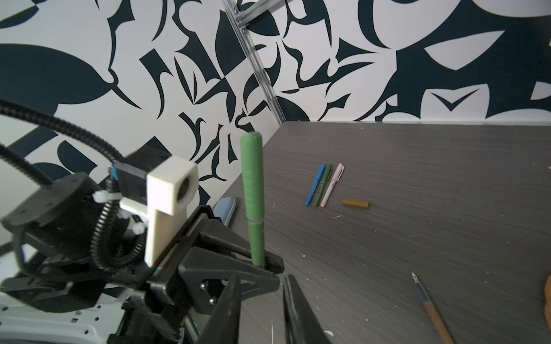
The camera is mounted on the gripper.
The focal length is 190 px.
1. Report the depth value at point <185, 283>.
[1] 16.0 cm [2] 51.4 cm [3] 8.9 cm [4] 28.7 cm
1
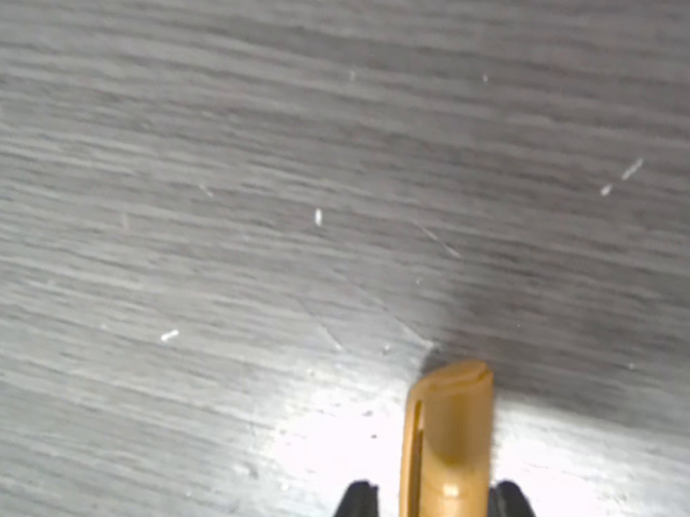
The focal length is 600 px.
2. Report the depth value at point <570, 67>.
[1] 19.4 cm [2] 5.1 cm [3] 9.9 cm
3
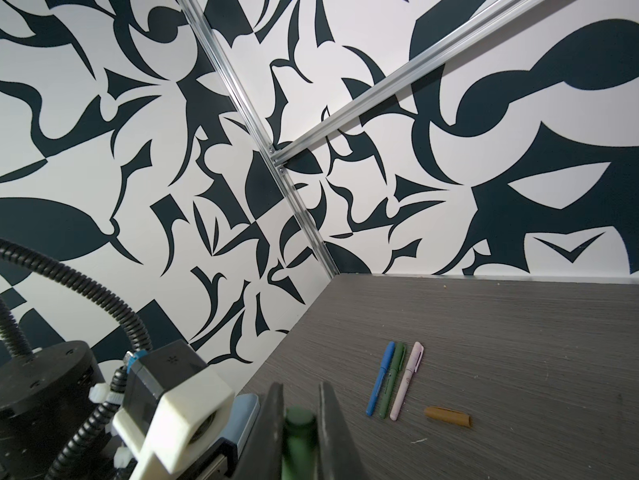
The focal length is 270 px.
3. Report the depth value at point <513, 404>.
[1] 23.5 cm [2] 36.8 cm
2
